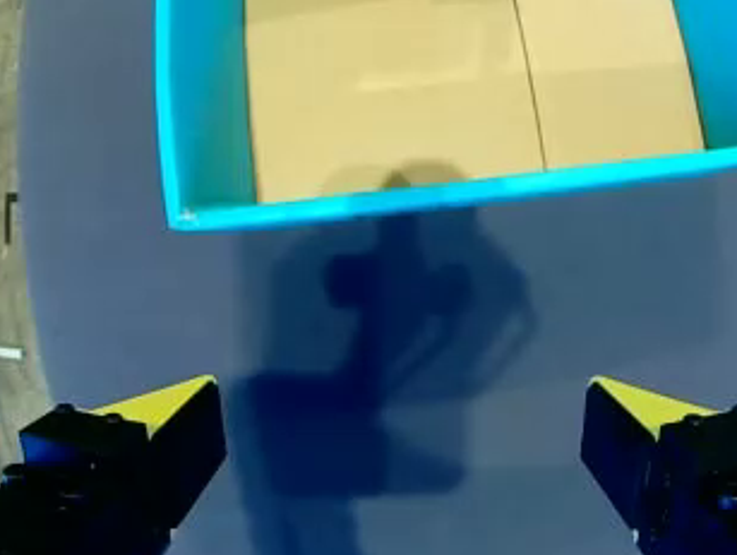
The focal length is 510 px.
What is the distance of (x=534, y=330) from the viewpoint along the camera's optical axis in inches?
14.38

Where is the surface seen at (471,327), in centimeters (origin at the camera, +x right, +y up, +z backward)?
(7.5, -3.8, -36.8)

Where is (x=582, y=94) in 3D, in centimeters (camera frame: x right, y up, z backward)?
(16.1, 13.4, -33.9)

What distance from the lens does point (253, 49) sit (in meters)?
0.349

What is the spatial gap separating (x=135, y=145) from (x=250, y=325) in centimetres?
17.0

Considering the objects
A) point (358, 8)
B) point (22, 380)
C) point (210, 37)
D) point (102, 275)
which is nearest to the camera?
point (210, 37)

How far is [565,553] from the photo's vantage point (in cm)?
38.7

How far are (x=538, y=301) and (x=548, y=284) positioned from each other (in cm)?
1.4

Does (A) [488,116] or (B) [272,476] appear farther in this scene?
(B) [272,476]

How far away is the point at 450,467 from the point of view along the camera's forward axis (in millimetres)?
382

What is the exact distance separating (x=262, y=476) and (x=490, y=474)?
0.601 feet

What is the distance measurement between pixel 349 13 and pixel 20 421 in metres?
1.506

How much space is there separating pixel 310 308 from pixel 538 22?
27.7 centimetres

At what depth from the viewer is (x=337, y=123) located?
13.91 inches

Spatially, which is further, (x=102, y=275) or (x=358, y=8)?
(x=102, y=275)

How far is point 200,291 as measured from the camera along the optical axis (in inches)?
14.88

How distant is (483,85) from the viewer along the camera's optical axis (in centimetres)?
34.4

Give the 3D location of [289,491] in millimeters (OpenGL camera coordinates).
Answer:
(-67, -179, -394)

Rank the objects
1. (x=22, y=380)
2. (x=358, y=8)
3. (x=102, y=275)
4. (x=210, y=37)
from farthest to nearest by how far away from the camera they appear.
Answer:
(x=22, y=380)
(x=102, y=275)
(x=358, y=8)
(x=210, y=37)

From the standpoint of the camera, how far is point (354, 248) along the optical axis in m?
0.366

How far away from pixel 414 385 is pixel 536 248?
136 millimetres

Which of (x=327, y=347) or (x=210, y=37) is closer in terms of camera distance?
(x=210, y=37)

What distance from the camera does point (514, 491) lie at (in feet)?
1.252
